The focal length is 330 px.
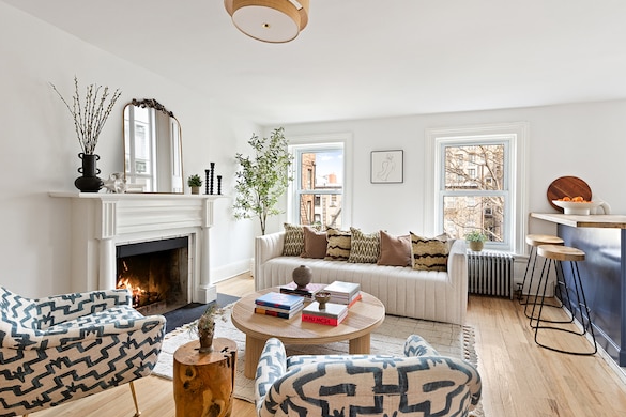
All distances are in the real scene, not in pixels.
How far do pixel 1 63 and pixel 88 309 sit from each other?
176cm

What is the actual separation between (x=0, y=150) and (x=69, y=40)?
1.01 meters

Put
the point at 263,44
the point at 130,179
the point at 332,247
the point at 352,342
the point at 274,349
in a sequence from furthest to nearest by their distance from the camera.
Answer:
the point at 332,247 → the point at 130,179 → the point at 263,44 → the point at 352,342 → the point at 274,349

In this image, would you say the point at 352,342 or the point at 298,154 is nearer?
the point at 352,342

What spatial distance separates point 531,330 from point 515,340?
1.11 feet

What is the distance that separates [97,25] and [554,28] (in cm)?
325

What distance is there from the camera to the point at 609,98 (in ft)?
12.0

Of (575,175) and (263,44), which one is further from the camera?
(575,175)

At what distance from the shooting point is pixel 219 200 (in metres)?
4.48

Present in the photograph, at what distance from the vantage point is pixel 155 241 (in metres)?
3.30

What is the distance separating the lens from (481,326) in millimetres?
3010

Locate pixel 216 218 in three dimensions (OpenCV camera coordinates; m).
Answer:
(-1.29, 0.14, 4.46)

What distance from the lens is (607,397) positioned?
6.30ft

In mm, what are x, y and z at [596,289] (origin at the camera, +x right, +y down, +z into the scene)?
(2370, 675, 2686)

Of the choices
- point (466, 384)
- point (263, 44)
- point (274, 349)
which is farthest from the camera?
point (263, 44)

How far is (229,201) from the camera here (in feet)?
15.3

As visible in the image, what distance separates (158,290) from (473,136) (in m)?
4.30

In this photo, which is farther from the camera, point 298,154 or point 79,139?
point 298,154

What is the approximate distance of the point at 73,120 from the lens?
2.70 m

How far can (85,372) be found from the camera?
1.53 m

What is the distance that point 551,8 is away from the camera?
2031mm

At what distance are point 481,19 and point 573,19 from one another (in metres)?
0.59

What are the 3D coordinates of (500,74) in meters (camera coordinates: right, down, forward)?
(1.77, -1.27, 3.07)
